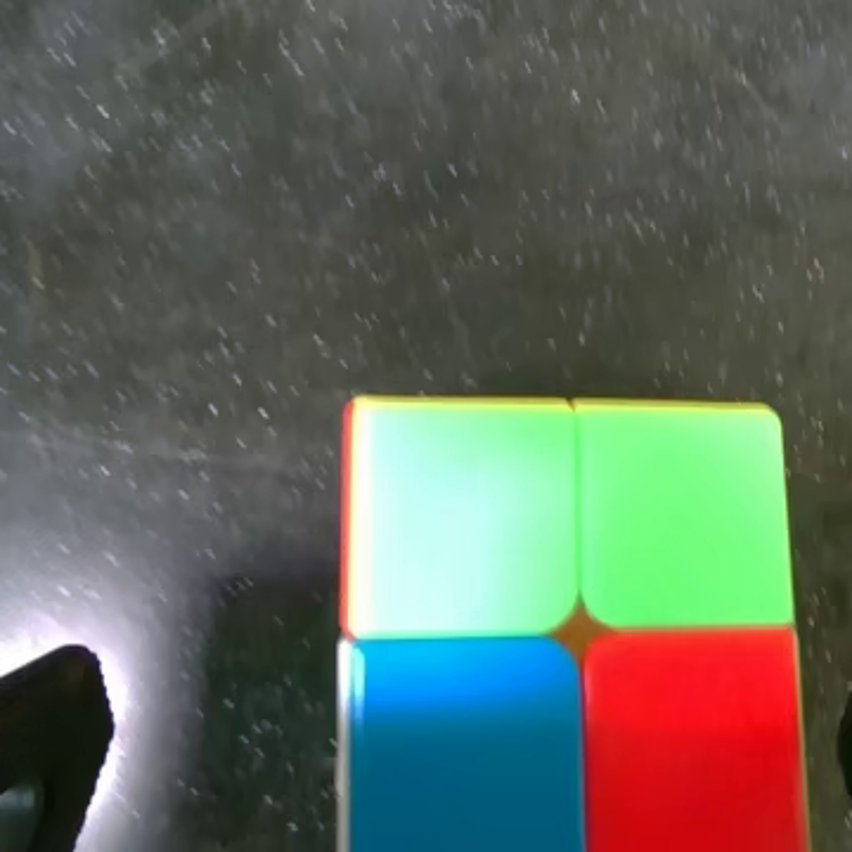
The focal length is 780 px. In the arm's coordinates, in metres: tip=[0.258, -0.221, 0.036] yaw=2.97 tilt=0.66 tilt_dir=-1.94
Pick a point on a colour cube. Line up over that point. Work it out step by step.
Colour cube: pixel (566, 628)
Where the gripper would land: (478, 671)
Error right in the picture ≈ 0.006 m
Error up in the picture ≈ 0.008 m
Picture right, in the arm's axes = (cos(yaw), sin(yaw)) = (cos(2.97), sin(2.97)) = (-0.985, 0.171)
Picture up, in the arm's axes = (-sin(yaw), cos(yaw)) = (-0.171, -0.985)
Move = error right · picture right + error up · picture up = 0.006 · (-0.985, 0.171) + 0.008 · (-0.171, -0.985) = (-0.007, -0.007) m
Target = tip + move = (0.258, -0.221) + (-0.007, -0.007) = (0.251, -0.228) m
Length of the move = √((-0.007)² + (-0.007)²) = 0.010 m
Already lined up (within 0.02 m)? 0.010 < 0.02, so yes
